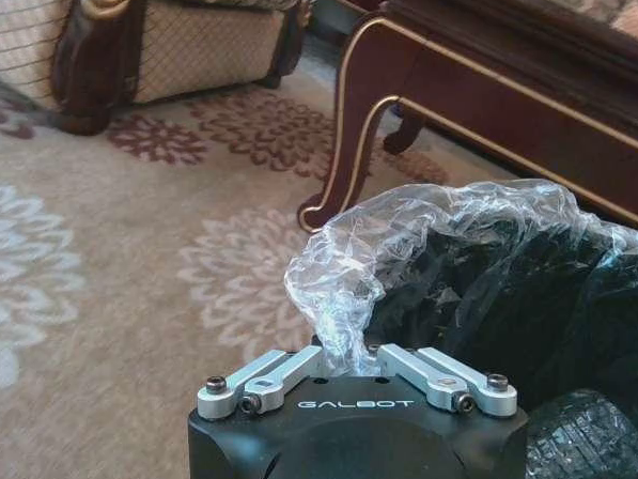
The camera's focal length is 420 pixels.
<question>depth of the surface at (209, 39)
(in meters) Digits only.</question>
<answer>1.048</answer>
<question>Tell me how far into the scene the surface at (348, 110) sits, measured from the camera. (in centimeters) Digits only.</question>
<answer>73.7</answer>
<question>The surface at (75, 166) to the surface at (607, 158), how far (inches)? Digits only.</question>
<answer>34.7</answer>
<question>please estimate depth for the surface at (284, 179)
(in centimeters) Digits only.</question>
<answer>101.7</answer>
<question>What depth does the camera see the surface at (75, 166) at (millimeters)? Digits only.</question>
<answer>759</answer>
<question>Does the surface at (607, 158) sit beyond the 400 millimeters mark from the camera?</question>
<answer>yep</answer>
